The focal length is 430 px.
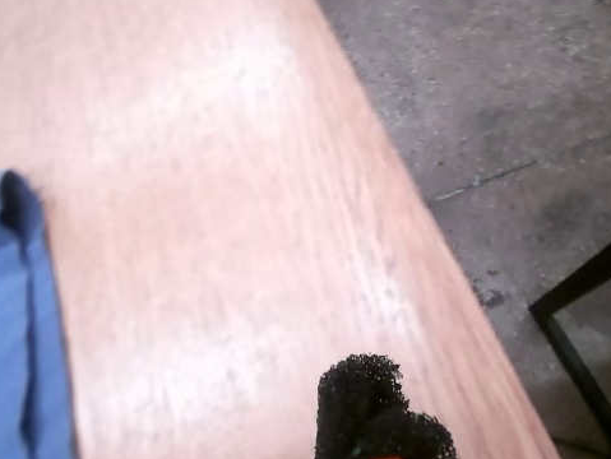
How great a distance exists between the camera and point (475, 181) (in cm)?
85.7

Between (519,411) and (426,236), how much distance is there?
5.8 cm

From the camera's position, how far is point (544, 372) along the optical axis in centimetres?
73.9

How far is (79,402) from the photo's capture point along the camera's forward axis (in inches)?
5.86

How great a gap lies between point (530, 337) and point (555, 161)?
34.1cm

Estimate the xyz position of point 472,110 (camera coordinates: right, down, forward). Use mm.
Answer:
(346, -247, 909)

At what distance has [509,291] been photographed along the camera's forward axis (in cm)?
78.7

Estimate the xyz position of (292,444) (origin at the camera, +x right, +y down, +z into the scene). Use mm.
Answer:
(-4, 66, 133)

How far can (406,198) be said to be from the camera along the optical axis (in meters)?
0.153

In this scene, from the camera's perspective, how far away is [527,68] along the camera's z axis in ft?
3.015

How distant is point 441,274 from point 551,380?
2.403ft

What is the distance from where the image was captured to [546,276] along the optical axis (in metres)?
0.784

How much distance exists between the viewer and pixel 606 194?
31.88 inches

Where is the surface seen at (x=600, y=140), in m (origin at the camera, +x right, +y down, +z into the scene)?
(0.562, -0.169, 0.843)

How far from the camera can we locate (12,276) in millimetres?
166
